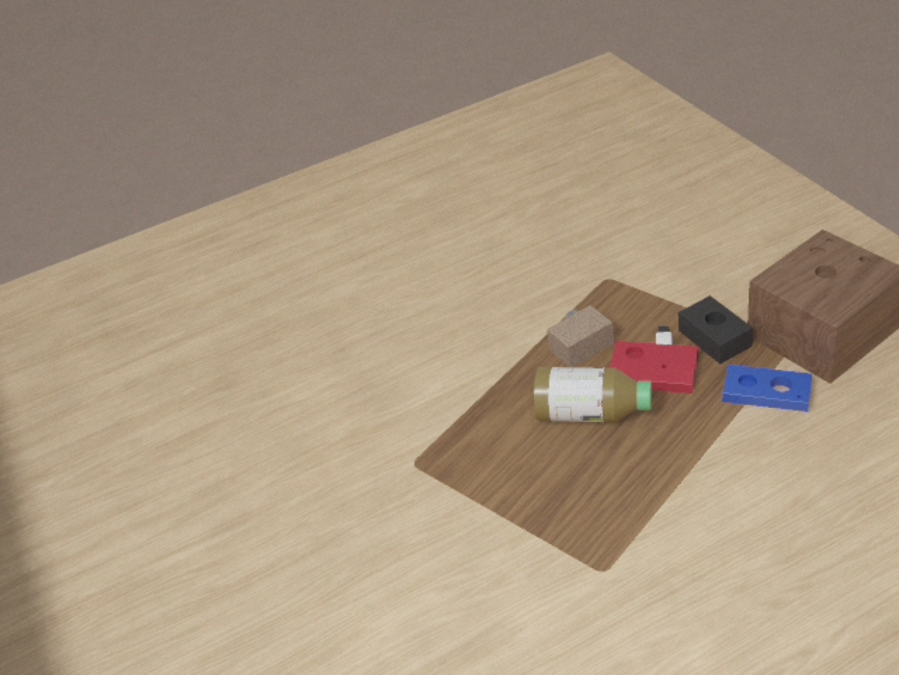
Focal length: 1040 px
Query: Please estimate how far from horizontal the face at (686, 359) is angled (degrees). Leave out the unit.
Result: 0
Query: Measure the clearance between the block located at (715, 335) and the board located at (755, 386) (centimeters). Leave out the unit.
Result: 1.5
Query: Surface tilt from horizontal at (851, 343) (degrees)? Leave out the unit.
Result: 90
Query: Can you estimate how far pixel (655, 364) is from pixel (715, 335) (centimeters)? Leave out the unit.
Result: 7.2
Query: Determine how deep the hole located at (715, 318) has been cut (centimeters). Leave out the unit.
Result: 1.3
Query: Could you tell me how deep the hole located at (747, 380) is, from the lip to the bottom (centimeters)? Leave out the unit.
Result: 0.8
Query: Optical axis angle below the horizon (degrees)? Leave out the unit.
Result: 41
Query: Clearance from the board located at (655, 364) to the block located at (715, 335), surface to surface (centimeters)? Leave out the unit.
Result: 0.9
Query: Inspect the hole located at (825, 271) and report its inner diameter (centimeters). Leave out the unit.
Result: 2.2
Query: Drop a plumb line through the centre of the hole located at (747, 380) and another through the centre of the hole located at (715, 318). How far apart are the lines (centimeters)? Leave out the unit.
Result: 8.8
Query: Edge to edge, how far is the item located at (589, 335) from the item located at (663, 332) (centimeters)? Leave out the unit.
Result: 4.7
